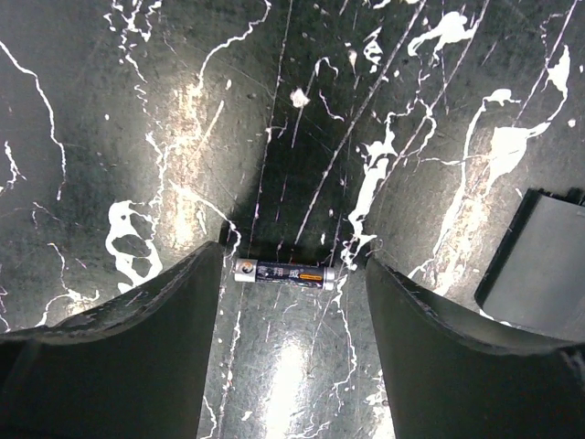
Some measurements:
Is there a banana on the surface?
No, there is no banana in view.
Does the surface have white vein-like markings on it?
Yes, white veins run across the dark surface.
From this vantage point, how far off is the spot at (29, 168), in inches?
5.8 inches
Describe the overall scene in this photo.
A small cylinder that looks like a battery lies on a dark, marble-patterned surface with white veins. Two black gripper fingers reach in from the bottom, one on each side of it. A dark grey, box-like object sits at the right edge.
